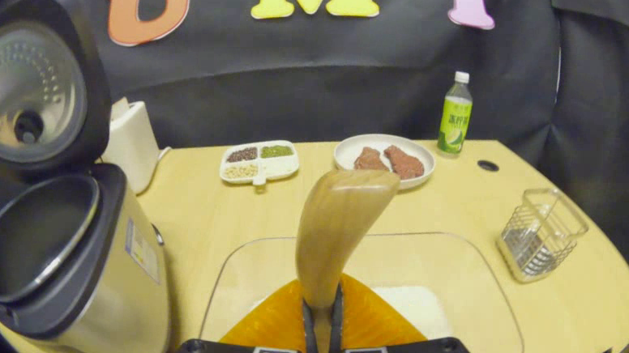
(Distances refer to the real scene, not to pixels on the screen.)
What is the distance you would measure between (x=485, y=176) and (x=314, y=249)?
516 millimetres

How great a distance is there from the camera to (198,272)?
282 mm

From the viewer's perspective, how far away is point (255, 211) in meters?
0.40

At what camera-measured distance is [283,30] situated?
1.857 ft

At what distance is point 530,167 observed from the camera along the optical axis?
485mm

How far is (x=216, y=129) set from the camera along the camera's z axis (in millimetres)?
681

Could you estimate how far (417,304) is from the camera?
0.23m

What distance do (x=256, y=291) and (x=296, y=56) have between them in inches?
23.83

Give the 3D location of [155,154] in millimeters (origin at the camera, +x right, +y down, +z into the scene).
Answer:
(-369, -58, 518)

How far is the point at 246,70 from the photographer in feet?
2.00

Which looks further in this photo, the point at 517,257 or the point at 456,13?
the point at 456,13

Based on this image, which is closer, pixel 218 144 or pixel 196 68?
pixel 196 68

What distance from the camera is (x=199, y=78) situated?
0.60m

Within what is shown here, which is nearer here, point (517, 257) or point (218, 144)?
point (517, 257)

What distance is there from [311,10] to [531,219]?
0.69 metres

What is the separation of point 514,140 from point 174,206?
3.514 feet

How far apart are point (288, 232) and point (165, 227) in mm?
199

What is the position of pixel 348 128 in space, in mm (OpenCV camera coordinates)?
(97, -154, 713)

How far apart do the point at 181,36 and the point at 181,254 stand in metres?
0.62

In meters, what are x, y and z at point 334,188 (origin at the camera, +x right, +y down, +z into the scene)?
(0.007, 0.005, 0.087)

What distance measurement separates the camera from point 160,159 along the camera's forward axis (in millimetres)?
560

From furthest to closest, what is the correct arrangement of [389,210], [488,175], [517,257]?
[488,175], [389,210], [517,257]

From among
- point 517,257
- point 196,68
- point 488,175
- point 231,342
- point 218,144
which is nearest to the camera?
point 231,342
